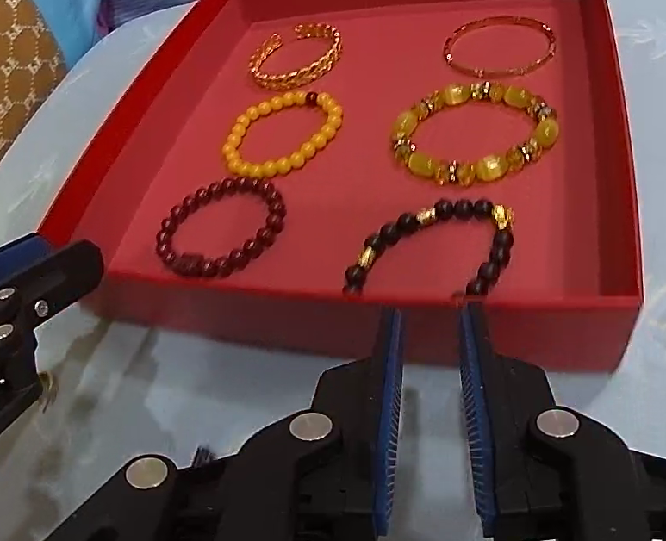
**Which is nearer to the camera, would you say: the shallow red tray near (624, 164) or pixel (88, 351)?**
the shallow red tray near (624, 164)

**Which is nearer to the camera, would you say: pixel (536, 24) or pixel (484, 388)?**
pixel (484, 388)

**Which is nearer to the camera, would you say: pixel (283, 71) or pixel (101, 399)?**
pixel (101, 399)

